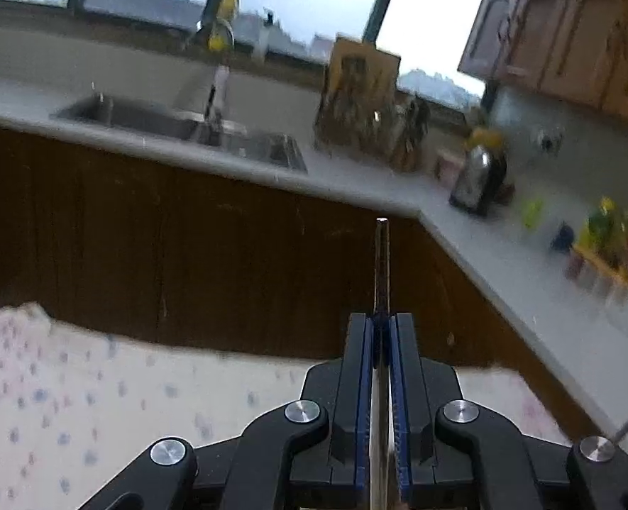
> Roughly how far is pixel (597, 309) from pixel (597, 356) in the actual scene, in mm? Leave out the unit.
276
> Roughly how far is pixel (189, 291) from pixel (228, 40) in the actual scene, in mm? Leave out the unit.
1017
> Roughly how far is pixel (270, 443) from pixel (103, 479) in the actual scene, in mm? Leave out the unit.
390
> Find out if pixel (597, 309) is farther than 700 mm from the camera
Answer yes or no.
Yes
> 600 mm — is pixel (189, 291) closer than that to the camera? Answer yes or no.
No
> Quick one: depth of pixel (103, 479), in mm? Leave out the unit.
354
